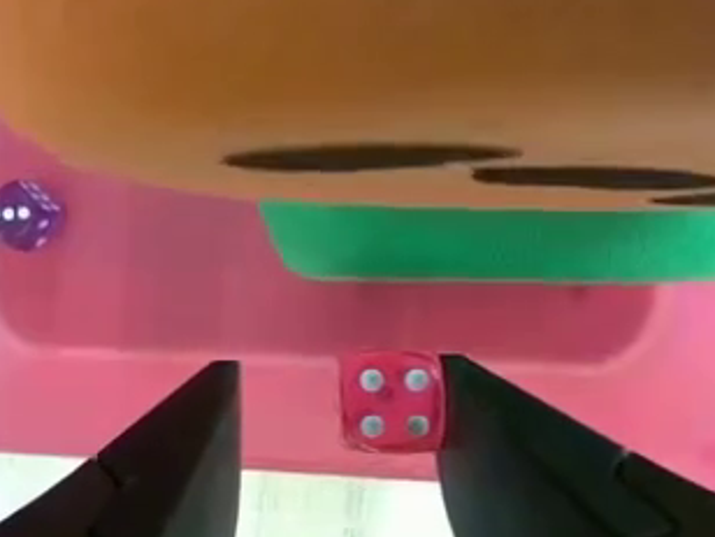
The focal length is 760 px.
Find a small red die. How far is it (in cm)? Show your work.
Pixel: (393, 412)
Opposite edges: (392, 352), (392, 452)
Span in pixels = 452 - 352 = 100 px
True span ≈ 1.3 cm
Distance from the camera = focal length × true span / span in pixels = 760 × 1.3 / 100 = 9.9 cm
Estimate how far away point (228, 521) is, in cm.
9.2
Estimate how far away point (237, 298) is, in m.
0.187
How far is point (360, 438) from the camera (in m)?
0.099
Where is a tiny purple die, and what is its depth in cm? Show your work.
Pixel: (22, 217)
Opposite edges: (2, 243), (41, 190)
Span in pixels = √((41 - 2)² + (243 - 190)²) = 66 px
True span ≈ 1.7 cm
Distance from the camera = focal length × true span / span in pixels = 760 × 1.7 / 66 = 19.6 cm
